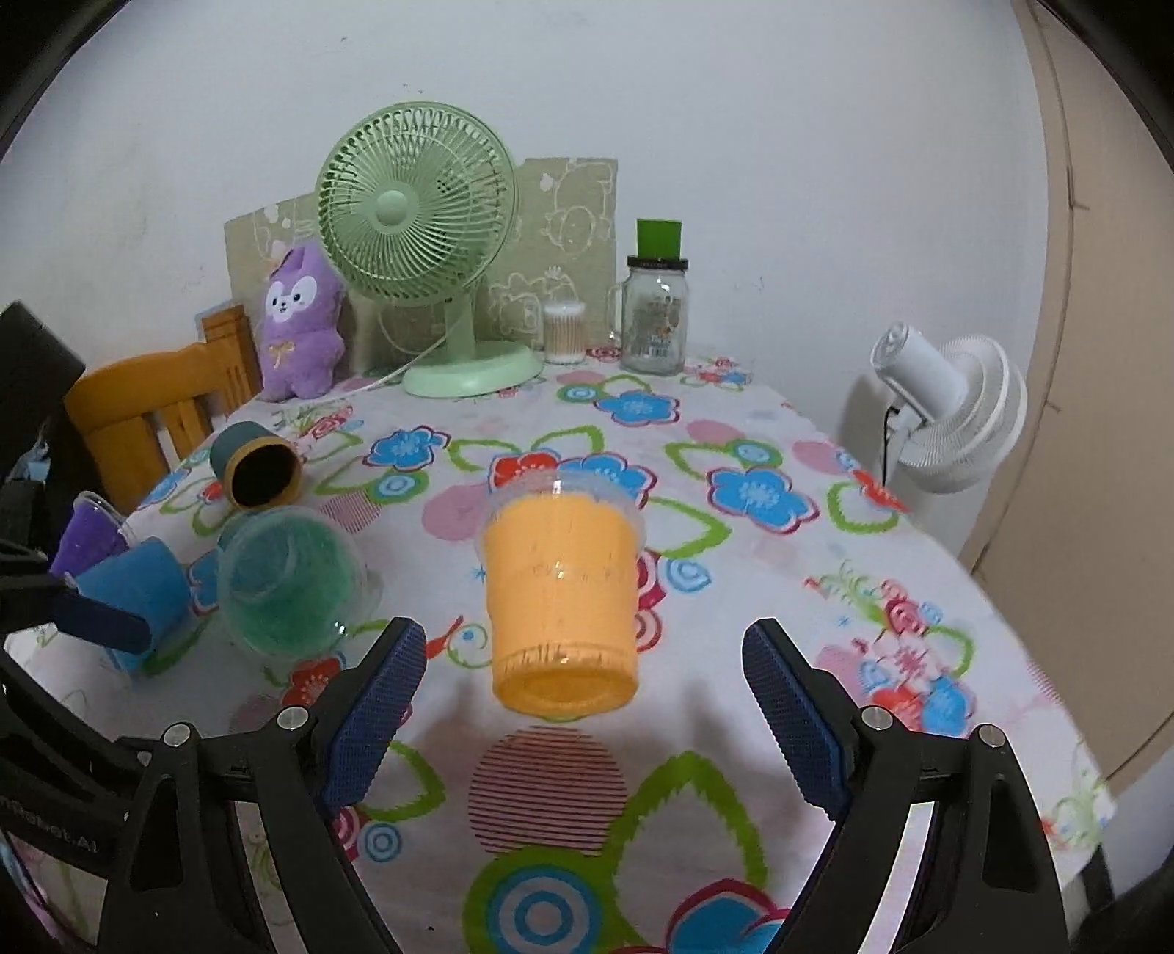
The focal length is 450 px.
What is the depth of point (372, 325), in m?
0.570
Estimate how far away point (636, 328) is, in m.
0.493
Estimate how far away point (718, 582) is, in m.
0.232
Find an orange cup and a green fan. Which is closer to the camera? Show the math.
Orange cup: at (560, 596), depth ≈ 15.1 cm
Green fan: at (419, 243), depth ≈ 34.4 cm
Comparison: 15.1 < 34.4
Closer: orange cup
